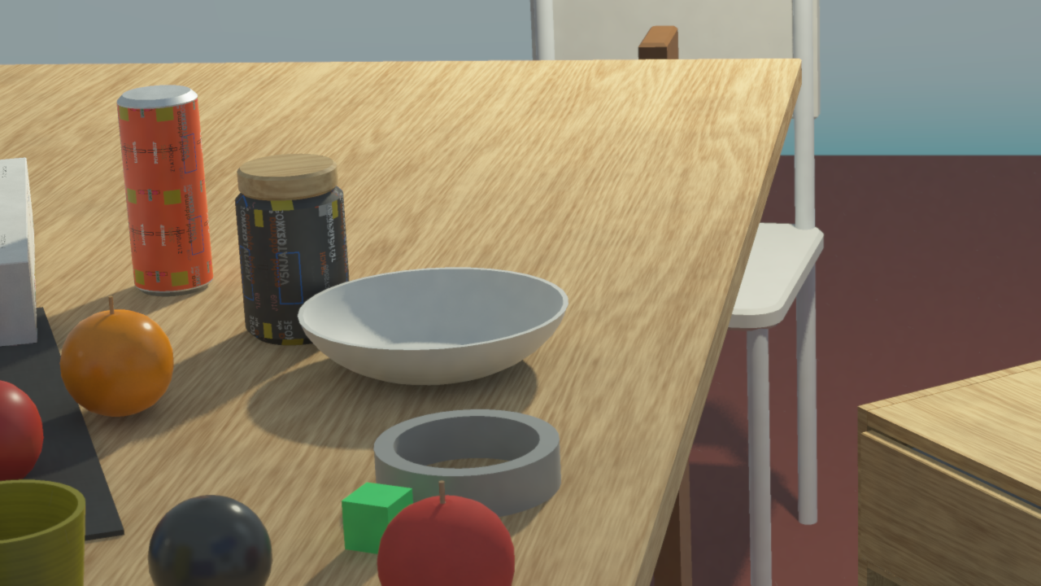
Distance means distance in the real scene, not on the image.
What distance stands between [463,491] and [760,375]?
76.16 inches

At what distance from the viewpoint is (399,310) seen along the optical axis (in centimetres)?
146.0

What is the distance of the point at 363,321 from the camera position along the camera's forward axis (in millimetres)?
1445

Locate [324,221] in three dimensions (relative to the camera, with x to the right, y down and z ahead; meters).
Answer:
(-0.120, -0.043, 1.437)

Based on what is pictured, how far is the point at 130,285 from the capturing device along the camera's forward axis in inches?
62.90

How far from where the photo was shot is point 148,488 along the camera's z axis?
1.238 meters

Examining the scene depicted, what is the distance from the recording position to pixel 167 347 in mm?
1330

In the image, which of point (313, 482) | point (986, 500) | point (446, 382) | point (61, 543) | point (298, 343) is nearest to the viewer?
point (61, 543)

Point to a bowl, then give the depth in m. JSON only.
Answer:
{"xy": [433, 323], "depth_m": 1.457}

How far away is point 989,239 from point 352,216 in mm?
3377

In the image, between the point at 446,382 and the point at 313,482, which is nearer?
the point at 313,482

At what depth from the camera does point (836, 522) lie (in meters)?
3.537

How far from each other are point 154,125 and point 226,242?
178 millimetres

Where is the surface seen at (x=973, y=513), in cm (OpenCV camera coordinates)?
(36.7, 17.9, 190.8)

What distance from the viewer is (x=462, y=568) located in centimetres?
102.8

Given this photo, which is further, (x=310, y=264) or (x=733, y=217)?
(x=733, y=217)

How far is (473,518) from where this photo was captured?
3.414 ft

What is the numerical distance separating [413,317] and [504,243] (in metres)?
0.209
